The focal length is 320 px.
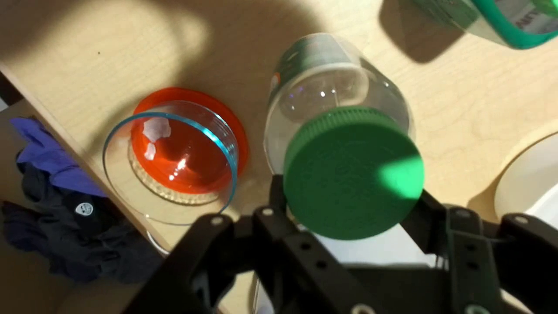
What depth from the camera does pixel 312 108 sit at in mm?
152

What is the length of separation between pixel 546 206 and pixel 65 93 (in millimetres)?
563

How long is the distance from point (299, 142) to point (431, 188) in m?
0.371

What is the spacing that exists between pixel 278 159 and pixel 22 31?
38.2 cm

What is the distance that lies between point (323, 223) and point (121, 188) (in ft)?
1.312

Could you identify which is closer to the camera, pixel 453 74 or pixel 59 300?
pixel 453 74

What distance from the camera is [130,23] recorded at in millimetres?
352

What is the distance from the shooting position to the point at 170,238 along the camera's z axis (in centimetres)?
50.9

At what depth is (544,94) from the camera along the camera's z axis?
1.202ft

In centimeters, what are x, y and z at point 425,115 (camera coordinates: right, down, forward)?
(17.4, -5.1, 38.7)

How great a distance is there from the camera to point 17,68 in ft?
1.261

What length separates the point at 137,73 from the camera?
379mm

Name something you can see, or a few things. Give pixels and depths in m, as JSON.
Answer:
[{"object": "red lid", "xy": [183, 174], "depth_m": 0.433}, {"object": "green bottle", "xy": [501, 19], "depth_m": 0.186}]

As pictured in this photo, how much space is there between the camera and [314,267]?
86mm

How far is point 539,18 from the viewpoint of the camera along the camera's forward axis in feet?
0.571

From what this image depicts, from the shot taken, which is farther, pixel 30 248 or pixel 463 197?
pixel 30 248

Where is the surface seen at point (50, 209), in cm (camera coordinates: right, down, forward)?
(-51.5, 11.6, 71.5)

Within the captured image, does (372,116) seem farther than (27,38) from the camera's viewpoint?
No
